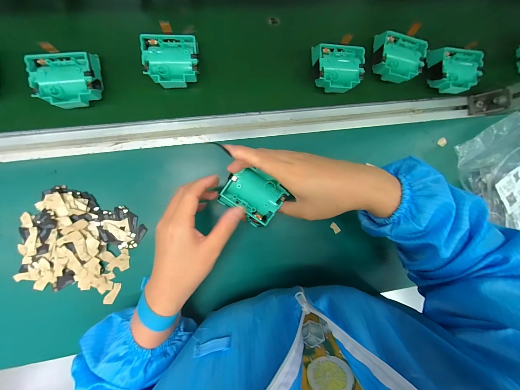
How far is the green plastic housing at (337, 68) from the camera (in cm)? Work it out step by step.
Edge pixels: (311, 62), (365, 62)
Real size: about 8.6 cm
Size in pixels = 365 - 311 = 54 px
Focal length: about 230 px
Distance from the camera = focal length * real size / size in pixels = 230 * 8.6 / 54 = 36.6 cm
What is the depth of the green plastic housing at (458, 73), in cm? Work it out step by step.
Edge pixels: (425, 62), (483, 62)
Real size: about 9.7 cm
Size in pixels = 483 - 425 = 58 px
Distance from the camera = focal length * real size / size in pixels = 230 * 9.7 / 58 = 38.5 cm
